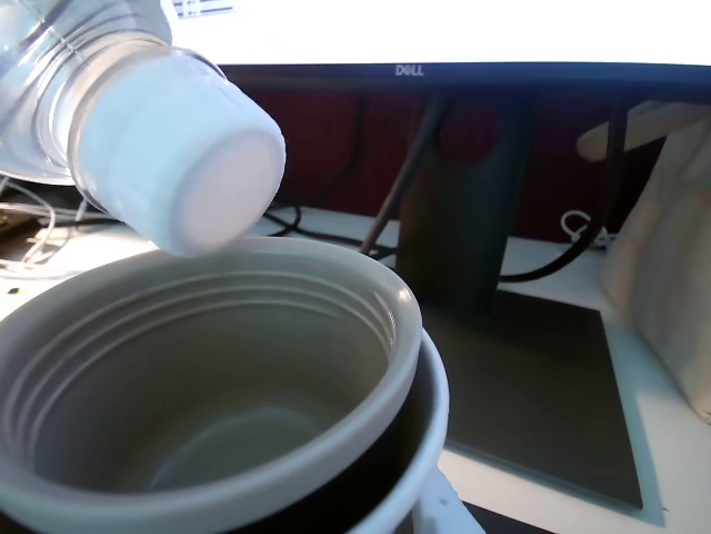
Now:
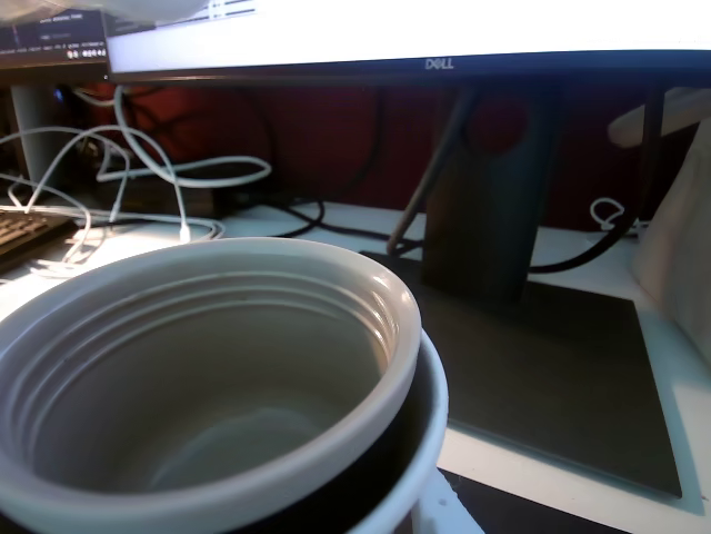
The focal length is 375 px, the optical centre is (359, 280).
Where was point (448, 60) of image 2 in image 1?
[418, 67]
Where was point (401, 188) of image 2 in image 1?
[375, 195]
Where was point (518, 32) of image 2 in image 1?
[487, 42]
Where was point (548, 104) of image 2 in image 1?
[518, 115]
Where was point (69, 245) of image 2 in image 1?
[30, 244]
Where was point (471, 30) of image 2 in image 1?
[441, 38]
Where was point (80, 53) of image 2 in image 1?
moved
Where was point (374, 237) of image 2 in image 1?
[348, 243]
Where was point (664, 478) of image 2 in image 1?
[626, 489]
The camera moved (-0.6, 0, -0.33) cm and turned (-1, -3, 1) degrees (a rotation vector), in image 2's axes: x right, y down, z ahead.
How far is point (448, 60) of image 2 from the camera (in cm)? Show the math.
Match in image 1: (418, 67)
Lens distortion: small
Without the rotation = (418, 67) rotated by (1, 3, -1) degrees = (435, 55)
Shift in x = 435 − 448 = -13 px
Pixels from centre = 435 − 359 = 76 px
Depth = (focal length × move right − pixels from centre × move ahead) / shift = (375 × (-0.6) − 76 × (-0.33)) / (-13) = (-225 − (-25.08)) / (-13) = -199.92 / (-13) = 15.4 cm
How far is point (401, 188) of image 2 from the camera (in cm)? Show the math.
Match in image 1: (375, 195)
Lens distortion: small
Without the rotation = (375, 195) rotated by (1, 3, -1) degrees = (393, 187)
Shift in x = 393 − 401 = -8 px, too small to triangulate
Depth by eye ≈ 47.7 cm
